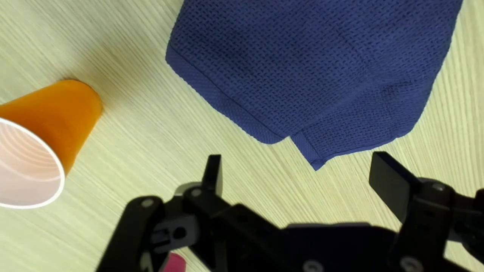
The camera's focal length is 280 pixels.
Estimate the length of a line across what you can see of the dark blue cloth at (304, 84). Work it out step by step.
Actual span ≈ 22.7 cm
Edge pixels: (190, 84), (432, 84)
Apparent span = 432 - 190 = 242 px
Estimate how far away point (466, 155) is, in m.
0.375
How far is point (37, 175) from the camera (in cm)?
26.2
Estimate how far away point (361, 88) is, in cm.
26.3
